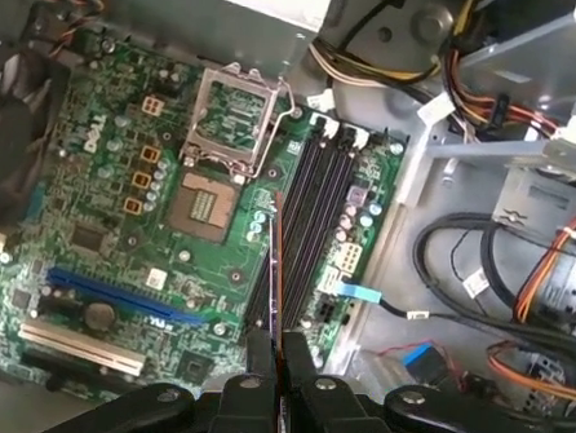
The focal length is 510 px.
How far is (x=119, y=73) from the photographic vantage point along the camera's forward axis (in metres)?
0.329

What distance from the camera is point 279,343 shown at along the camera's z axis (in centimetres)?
16.6

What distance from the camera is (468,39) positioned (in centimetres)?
28.8

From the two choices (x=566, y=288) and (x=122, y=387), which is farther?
(x=566, y=288)

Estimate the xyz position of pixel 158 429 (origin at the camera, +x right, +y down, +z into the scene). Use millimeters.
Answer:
(-26, 42, 99)

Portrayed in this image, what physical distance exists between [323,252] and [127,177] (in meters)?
0.142

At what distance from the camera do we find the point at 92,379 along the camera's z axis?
345 millimetres

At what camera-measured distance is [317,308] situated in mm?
358

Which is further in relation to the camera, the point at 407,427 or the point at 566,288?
the point at 566,288

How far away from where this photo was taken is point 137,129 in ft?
1.096

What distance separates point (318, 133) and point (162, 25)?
0.117 meters

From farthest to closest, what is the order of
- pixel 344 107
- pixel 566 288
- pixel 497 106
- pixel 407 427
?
pixel 566 288 > pixel 344 107 > pixel 497 106 > pixel 407 427

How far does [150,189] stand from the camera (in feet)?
1.110

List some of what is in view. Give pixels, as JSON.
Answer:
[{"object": "ram", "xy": [278, 282]}]

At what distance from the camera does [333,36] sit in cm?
34.9

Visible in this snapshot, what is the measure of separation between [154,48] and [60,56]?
65mm

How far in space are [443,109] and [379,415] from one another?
0.252 meters

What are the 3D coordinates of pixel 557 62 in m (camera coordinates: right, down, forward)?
(0.129, -0.074, 0.255)
